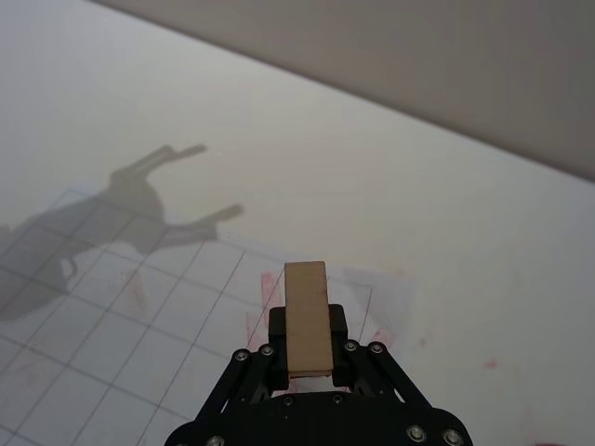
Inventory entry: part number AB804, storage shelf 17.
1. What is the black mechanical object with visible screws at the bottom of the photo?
A robotic gripper
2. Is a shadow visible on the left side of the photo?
Yes, there is.
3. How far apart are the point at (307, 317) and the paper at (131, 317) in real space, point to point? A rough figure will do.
Around 0.15 m.
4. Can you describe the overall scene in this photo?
A black robotic gripper reaches in from the bottom of the view over a pale surface, with a tan block between its jaws. A white sheet with a dark grid and some reddish marks lies on the surface, and a shadow falls across the left side. A plain greyish area fills the upper right.
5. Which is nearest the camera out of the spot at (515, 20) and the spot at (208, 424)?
The spot at (208, 424).
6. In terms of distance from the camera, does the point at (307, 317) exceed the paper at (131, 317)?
No.
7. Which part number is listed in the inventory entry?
AB804
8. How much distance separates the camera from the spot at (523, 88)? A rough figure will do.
Around 0.34 m.
